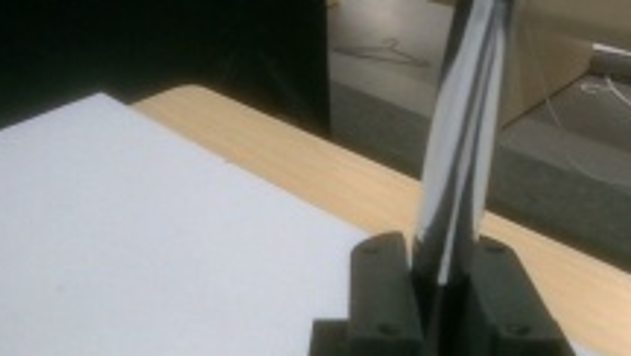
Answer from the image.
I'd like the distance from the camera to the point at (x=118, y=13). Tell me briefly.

Along the camera's viewing axis, the point at (x=118, y=13) is 128.6 cm out.

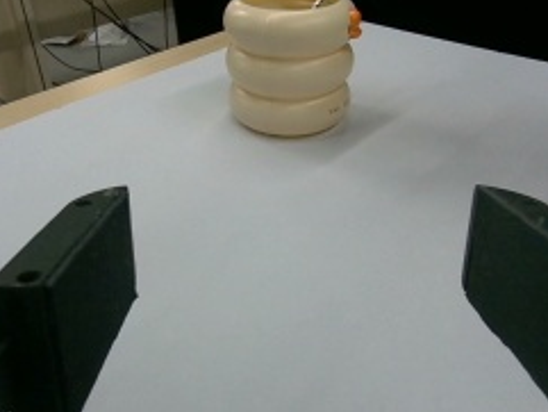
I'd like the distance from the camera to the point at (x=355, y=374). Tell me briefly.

Along the camera's viewing axis, the point at (x=355, y=374) is 21.9 cm out.

